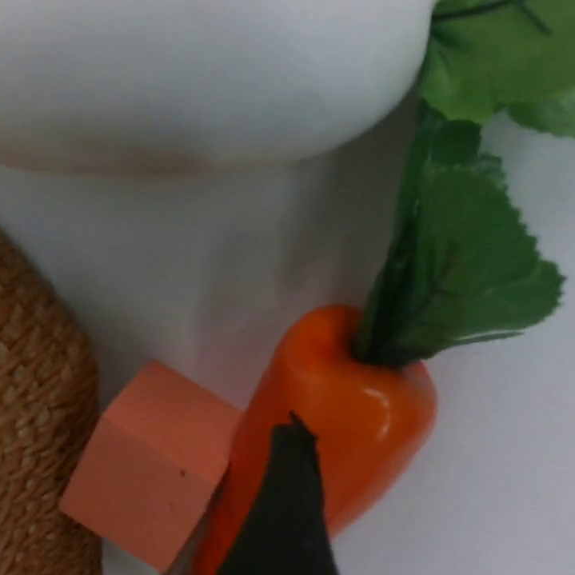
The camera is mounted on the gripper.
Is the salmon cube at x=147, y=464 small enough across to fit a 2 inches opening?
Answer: Yes
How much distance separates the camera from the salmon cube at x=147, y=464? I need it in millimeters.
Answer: Roughly 173 millimeters from the viewpoint.
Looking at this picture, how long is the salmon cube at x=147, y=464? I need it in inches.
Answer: It's about 1.8 inches long.
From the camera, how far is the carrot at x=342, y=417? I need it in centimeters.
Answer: The depth is 15.2 centimeters.
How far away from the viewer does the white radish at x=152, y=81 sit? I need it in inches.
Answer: About 5.6 inches from the camera.
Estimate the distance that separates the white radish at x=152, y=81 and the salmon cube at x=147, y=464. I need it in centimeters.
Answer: Looks like 8.8 centimeters.
